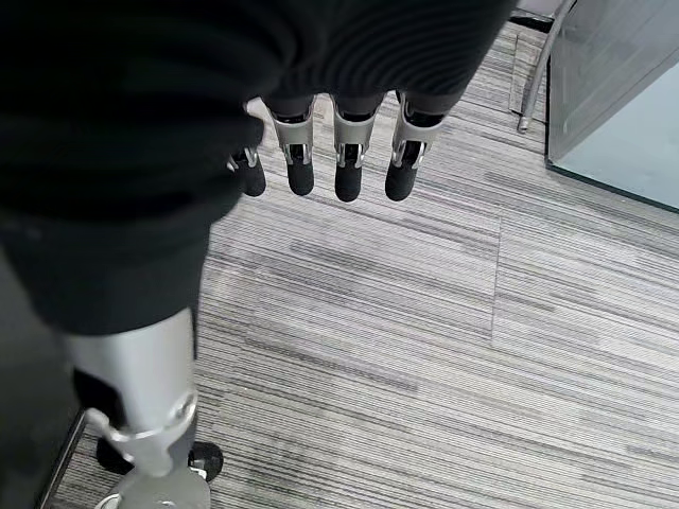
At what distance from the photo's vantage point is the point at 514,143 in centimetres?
80.7

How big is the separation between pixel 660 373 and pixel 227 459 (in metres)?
0.852

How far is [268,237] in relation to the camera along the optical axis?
2.140 feet

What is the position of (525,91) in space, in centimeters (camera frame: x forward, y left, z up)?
(86.8, -53.1, 47.0)

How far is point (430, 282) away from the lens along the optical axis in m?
0.666

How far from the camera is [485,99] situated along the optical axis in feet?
2.760

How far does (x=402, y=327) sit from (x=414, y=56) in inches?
23.54

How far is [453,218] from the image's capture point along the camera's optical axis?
71.9 cm

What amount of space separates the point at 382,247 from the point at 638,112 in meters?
0.526

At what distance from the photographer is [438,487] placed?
0.551 meters

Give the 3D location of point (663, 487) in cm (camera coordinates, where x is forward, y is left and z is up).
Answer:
(59.4, -63.2, -40.0)

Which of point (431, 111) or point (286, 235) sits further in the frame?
point (286, 235)

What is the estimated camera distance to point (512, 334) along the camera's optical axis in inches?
25.69

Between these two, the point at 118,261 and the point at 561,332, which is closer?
the point at 118,261

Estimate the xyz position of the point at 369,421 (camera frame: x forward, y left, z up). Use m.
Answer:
(0.570, -0.081, -0.257)

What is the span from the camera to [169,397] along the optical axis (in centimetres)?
6.8

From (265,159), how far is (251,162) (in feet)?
1.981

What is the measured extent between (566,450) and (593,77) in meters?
0.774

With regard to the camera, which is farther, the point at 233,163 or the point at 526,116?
the point at 526,116

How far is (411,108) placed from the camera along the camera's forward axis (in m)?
0.126

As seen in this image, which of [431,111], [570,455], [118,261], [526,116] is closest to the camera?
[118,261]

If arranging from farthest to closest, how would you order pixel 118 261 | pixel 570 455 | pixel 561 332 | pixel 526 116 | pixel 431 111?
pixel 526 116, pixel 561 332, pixel 570 455, pixel 431 111, pixel 118 261

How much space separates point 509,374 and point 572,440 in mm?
153
